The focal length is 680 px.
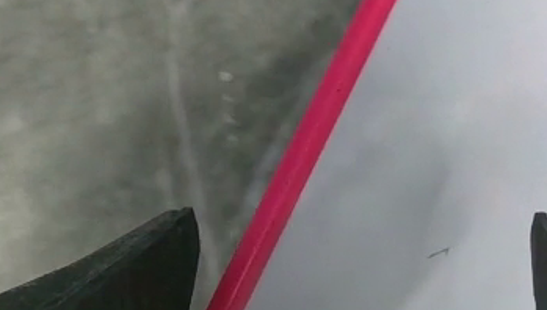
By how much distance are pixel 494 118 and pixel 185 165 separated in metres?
0.169

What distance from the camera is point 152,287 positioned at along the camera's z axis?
0.127 metres

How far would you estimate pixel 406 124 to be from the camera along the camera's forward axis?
0.163m

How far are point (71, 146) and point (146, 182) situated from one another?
0.114ft

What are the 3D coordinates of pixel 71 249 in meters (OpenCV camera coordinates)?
(-0.085, 0.041, 0.311)

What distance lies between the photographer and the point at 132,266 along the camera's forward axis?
0.385 ft

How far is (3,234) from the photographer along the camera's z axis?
30.5 centimetres

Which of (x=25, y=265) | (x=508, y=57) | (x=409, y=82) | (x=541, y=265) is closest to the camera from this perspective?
(x=541, y=265)

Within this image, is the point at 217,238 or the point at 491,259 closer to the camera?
the point at 491,259

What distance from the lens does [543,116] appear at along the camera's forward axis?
21.0 cm

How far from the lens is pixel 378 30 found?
0.149 meters

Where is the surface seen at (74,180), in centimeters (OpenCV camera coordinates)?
(-8.4, 1.1, 31.1)

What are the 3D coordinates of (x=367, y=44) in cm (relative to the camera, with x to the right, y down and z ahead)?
(2.1, -2.4, 14.7)

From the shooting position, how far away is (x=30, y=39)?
1.012ft

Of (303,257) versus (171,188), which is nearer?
(303,257)

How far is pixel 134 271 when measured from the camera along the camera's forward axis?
4.66 inches

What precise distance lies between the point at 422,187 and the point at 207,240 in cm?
16.8

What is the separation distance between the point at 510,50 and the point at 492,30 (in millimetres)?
12

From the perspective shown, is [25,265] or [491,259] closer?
[491,259]

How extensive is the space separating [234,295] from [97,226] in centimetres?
18.6

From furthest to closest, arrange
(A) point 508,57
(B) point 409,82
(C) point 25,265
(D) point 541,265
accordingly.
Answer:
(C) point 25,265 > (A) point 508,57 > (B) point 409,82 > (D) point 541,265

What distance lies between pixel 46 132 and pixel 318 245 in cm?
19.2

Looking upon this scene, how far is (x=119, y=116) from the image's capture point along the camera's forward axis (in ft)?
1.038
